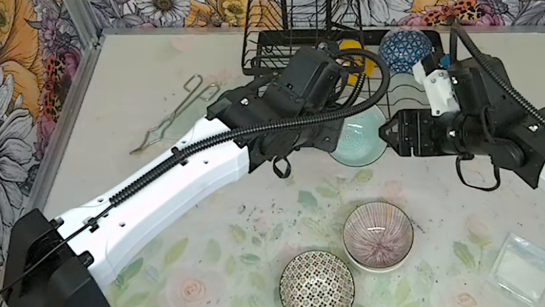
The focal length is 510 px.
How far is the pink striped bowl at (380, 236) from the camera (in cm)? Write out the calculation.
True span ≈ 11.4 cm
Opposite edges: (349, 251), (410, 221)
Span in the image = sqrt((410 - 349)^2 + (251 - 221)^2) = 68 px
Distance from the camera = focal length * true span / span in the image = 510 * 11.4 / 68 = 85.5 cm
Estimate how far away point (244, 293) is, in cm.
85.1
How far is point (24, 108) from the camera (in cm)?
99.2
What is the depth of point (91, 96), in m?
1.120
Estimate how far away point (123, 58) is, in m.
1.212
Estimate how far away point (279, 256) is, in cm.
88.6
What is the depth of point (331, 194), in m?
0.962
